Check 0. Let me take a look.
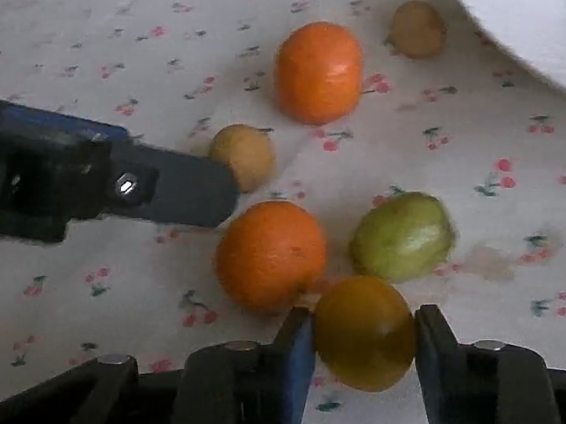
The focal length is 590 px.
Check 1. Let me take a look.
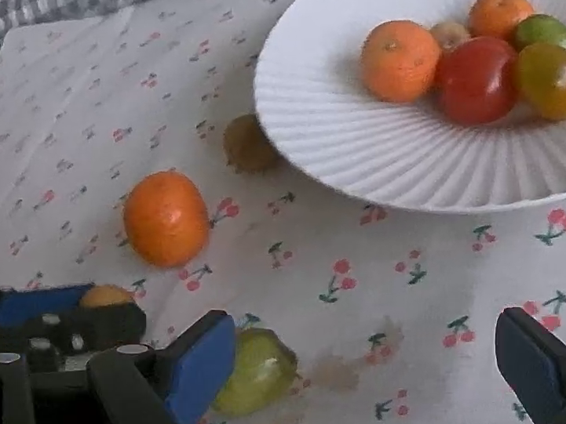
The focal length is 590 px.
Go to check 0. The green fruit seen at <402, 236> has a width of 35 mm.
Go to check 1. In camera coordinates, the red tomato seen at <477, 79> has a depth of 237 mm.
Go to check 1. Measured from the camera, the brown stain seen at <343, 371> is 202 mm away.
